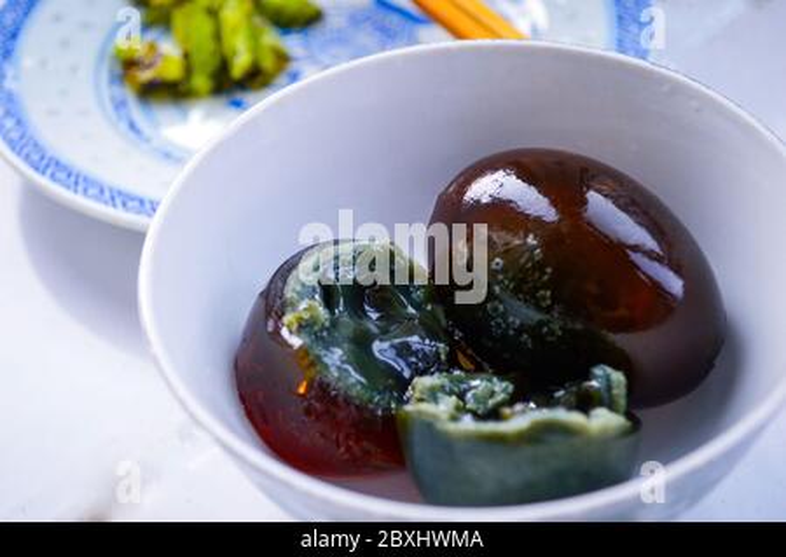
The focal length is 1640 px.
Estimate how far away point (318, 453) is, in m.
0.287
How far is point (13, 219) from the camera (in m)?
0.425
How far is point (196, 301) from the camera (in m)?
0.302
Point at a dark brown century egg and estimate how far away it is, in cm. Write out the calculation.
Location: (582, 275)
Opposite edges: (449, 187), (711, 365)
Size in the image = √((711 - 449)² + (365 - 187)²) = 317 px
Physical size ≈ 5.6 cm
Distance = focal length × physical size / size in the image = 1640 × 5.6 / 317 = 29.0 cm
